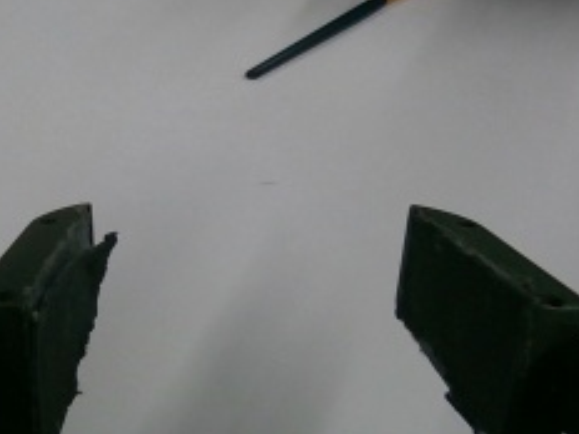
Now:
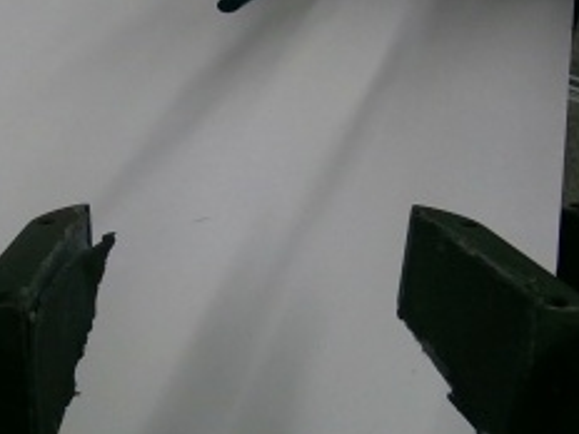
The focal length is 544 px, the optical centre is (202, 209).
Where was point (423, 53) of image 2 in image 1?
[485, 53]
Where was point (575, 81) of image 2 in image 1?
out of view
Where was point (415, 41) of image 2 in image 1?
[478, 42]
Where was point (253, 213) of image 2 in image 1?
[315, 179]
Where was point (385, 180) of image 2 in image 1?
[444, 162]
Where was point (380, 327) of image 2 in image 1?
hidden
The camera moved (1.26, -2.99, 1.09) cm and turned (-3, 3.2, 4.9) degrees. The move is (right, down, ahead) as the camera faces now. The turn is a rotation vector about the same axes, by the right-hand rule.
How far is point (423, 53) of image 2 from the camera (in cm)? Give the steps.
In image 1: (485, 53)
Lens distortion: small
With the camera's turn undone = (485, 53) rotated by (3, -3.2, -4.9) degrees = (437, 4)
Disparity in y = 4 − 53 = -49 px
Pixels from centre = 4 − 209 = -205 px
Depth = (focal length × move down − pixels from centre × move ahead) ÷ disparity = (544 × (-2.99) − (-205) × 1.09) ÷ (-49) = (-1626.56 − (-223.45)) ÷ (-49) = -1403.11 ÷ (-49) = 28.6 cm
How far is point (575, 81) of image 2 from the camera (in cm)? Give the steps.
In image 1: out of view, so can't triangulate
Depth ≈ 128.0 cm
